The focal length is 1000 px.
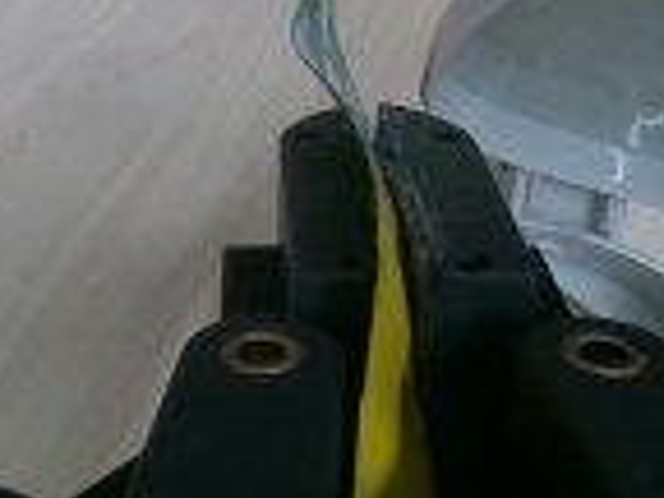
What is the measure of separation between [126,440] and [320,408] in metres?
0.206

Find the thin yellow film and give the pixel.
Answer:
(375, 338)

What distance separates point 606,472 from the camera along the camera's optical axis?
0.063 meters

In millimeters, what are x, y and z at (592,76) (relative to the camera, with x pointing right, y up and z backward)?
(42, 28, -163)

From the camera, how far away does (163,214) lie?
0.273 meters

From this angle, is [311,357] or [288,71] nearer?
[311,357]

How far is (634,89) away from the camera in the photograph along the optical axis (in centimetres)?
16.4

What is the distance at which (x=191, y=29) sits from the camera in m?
0.282

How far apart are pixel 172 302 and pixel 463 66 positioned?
13.2 cm

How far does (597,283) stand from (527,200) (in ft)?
0.080

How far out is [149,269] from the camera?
10.66 inches

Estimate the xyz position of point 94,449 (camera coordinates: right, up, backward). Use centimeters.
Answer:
(-6.1, -5.1, -26.2)

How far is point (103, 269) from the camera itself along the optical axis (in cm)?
26.8

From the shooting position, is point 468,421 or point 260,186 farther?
point 260,186

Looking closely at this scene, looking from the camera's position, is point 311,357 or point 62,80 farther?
point 62,80

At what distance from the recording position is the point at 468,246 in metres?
0.086

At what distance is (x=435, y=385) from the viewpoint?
0.084m

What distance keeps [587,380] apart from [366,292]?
0.021 metres
